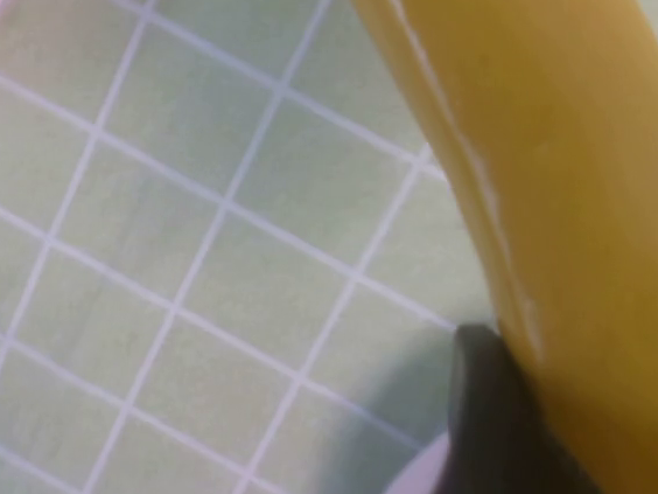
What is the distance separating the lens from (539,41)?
0.085 m

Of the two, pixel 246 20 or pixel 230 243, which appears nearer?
pixel 246 20

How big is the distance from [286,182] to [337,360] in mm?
59

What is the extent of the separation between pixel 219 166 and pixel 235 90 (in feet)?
0.078

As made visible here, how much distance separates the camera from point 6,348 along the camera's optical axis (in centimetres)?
24.6

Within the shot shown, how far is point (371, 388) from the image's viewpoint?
0.227 metres

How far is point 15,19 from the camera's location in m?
0.222

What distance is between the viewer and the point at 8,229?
236 millimetres

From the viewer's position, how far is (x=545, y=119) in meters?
0.085

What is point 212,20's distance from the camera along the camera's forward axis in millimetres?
209

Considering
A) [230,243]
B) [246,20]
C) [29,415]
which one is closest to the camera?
[246,20]

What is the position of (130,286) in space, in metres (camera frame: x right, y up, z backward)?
(-0.065, -0.013, -0.235)

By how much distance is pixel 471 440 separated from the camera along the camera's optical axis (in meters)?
0.081

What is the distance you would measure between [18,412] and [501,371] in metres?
0.205

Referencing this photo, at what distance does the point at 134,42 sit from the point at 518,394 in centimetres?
16.7

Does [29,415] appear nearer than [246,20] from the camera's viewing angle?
No

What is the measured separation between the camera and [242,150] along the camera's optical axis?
220mm

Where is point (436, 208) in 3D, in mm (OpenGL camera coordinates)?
(33, 12, -213)

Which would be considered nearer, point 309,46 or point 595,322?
point 595,322

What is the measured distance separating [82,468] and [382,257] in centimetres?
13.0

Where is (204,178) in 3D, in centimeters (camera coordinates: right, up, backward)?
(-3.9, 2.2, -22.4)

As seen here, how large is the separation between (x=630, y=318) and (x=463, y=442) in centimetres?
2.5

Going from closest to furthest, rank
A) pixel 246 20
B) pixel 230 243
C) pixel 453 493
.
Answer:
1. pixel 453 493
2. pixel 246 20
3. pixel 230 243
